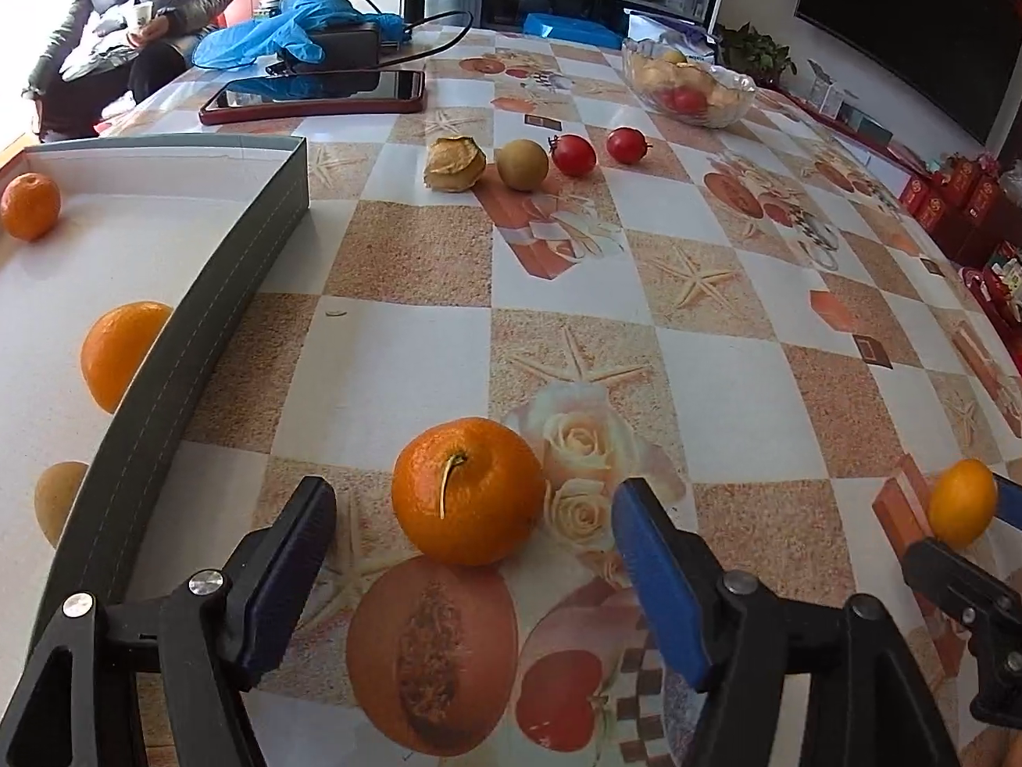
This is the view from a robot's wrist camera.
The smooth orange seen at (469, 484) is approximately 0.034 metres in width.
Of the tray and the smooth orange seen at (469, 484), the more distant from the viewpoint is the tray.
